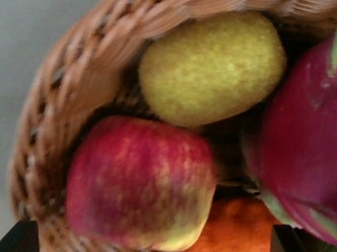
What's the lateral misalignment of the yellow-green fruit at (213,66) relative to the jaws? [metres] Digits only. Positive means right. 0.024
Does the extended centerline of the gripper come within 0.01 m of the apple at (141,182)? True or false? false
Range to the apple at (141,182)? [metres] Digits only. 0.166
